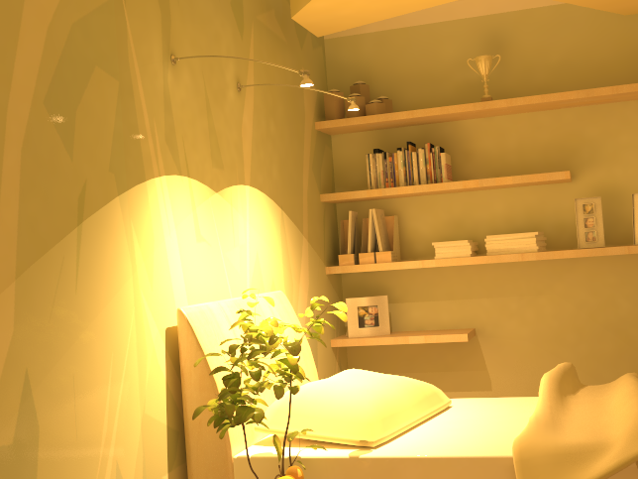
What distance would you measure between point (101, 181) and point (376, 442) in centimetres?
123

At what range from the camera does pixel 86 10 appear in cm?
269

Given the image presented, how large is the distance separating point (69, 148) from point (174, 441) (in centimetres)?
109

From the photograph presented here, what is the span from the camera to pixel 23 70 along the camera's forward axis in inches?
93.2

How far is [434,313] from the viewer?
4.95 m

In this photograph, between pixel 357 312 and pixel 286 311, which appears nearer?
pixel 286 311

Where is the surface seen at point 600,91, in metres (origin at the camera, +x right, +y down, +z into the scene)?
(1.41, -0.74, 4.39)

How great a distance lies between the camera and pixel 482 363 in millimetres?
4868

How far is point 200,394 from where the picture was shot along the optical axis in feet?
9.83

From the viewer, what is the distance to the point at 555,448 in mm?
2611

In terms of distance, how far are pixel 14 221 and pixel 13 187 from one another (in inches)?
3.5

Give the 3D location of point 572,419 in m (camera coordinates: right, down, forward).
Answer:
(0.85, 0.61, 2.96)

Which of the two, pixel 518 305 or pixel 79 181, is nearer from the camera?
pixel 79 181

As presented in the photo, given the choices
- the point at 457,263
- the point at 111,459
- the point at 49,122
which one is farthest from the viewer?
the point at 457,263

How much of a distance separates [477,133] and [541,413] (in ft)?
7.49

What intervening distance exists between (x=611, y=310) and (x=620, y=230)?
429mm

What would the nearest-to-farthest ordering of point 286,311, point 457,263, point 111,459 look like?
1. point 111,459
2. point 286,311
3. point 457,263

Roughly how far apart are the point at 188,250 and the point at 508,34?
2.49 meters

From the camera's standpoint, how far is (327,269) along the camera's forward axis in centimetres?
483

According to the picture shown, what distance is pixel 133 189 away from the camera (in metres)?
2.88

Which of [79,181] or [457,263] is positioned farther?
[457,263]

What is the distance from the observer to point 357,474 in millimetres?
2822

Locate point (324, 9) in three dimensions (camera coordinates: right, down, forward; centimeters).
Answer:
(2, -105, 400)
